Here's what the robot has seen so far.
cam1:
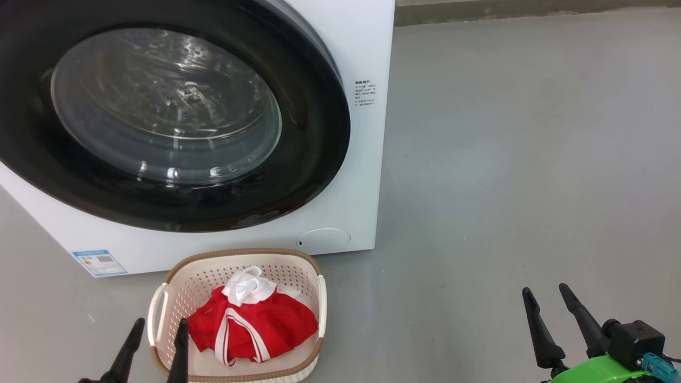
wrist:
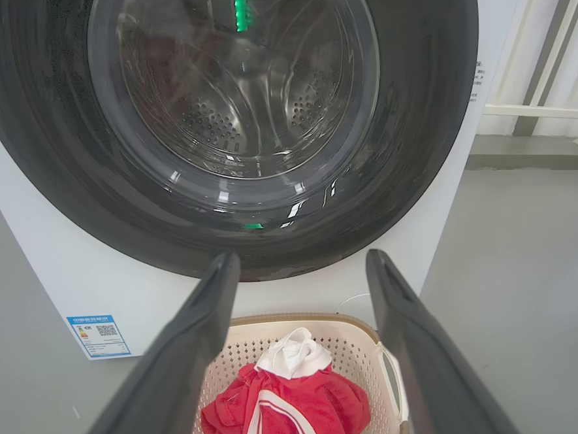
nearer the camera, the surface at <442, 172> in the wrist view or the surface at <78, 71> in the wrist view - the surface at <78, 71> in the wrist view
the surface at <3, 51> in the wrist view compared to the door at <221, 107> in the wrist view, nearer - the surface at <3, 51> in the wrist view
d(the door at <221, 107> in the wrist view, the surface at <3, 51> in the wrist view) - 205 millimeters
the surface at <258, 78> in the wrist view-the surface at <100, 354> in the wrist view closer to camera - the surface at <258, 78> in the wrist view
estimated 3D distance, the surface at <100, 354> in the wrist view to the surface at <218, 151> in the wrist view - 426 millimeters
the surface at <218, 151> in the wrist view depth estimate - 430 millimeters
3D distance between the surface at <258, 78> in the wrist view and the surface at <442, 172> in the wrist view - 275 millimeters
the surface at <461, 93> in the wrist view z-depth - 330 millimeters
